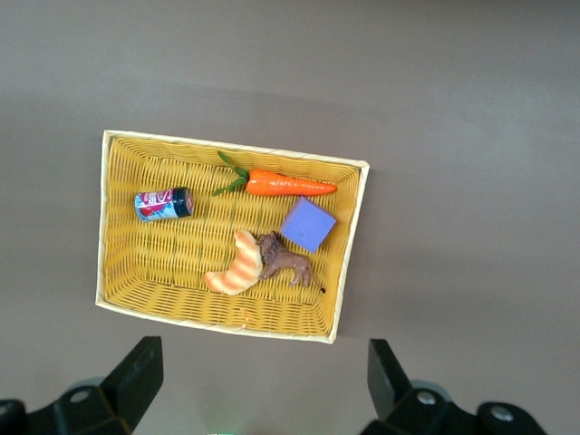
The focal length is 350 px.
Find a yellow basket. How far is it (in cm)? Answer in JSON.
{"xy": [154, 263], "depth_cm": 60.4}
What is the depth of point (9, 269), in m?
0.61
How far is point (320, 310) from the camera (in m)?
0.59
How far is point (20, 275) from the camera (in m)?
0.61
